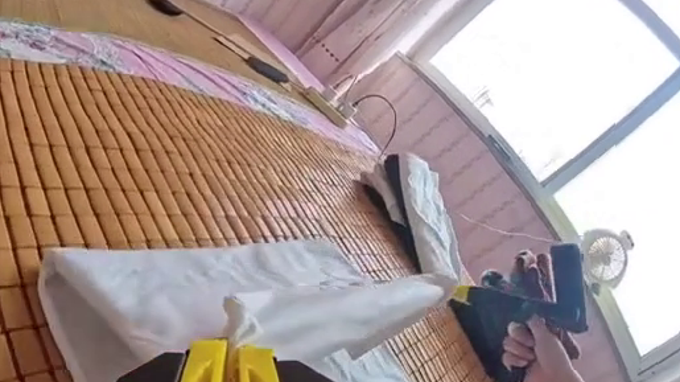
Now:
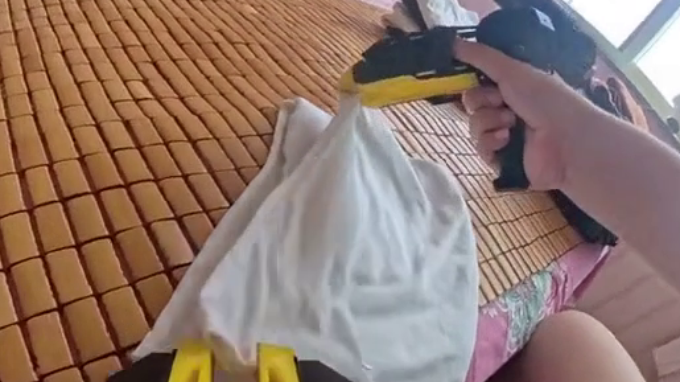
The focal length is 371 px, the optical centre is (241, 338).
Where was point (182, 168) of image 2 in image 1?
out of view
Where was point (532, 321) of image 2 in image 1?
out of view
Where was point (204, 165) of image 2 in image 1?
out of view
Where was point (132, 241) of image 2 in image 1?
out of view
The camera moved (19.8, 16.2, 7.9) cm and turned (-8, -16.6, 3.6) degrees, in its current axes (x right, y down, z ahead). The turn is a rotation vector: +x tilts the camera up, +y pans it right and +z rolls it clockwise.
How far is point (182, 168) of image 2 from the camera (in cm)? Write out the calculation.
In image 1: out of view, so can't triangulate
Depth ≈ 27.4 cm
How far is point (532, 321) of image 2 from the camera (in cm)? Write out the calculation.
In image 1: out of view, so can't triangulate
Depth ≈ 39.4 cm
